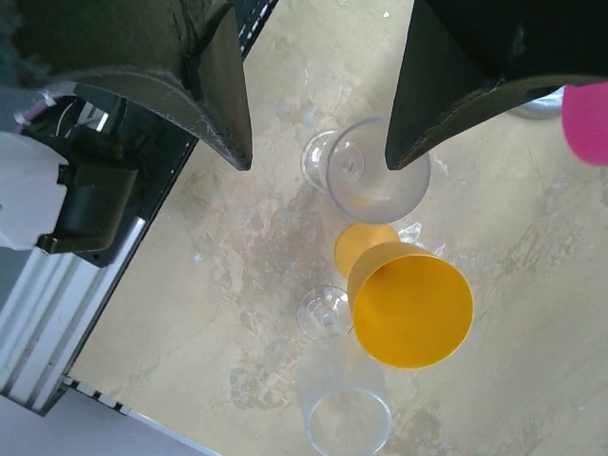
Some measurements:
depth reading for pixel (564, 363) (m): 0.441
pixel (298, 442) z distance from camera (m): 0.455
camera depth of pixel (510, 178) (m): 0.397
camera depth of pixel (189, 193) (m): 0.394
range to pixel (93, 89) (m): 0.364
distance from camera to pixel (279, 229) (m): 0.403
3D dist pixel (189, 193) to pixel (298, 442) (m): 0.331
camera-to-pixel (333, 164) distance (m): 0.388
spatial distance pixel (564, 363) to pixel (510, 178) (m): 0.239
